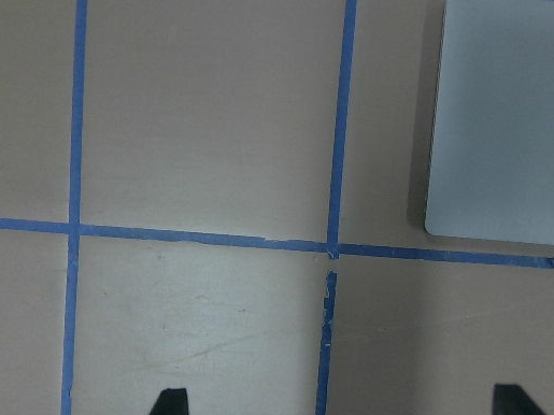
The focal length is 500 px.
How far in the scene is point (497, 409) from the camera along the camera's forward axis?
0.455 ft

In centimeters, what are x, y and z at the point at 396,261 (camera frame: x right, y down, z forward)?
(11.1, 5.0, 45.5)

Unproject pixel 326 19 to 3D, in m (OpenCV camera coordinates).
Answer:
(0.044, -0.168, 0.446)

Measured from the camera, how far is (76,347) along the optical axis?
479 mm

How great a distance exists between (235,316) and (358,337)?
118 millimetres

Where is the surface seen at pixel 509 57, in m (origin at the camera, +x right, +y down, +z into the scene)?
(0.205, -0.133, 0.431)

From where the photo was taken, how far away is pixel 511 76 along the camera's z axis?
1.418 ft

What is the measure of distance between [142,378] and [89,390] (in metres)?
0.053

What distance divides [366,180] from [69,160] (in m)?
0.274

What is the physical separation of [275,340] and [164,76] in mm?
264

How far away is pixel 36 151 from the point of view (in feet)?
1.544

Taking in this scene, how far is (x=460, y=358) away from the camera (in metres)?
0.457

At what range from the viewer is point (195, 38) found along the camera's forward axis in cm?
45.5

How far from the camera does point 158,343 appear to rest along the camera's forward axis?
0.474 metres

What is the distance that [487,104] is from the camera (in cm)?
43.5

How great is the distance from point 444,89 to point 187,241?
271 millimetres

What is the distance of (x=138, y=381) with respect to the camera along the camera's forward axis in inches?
18.80

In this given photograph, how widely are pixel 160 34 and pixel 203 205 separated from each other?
159 millimetres
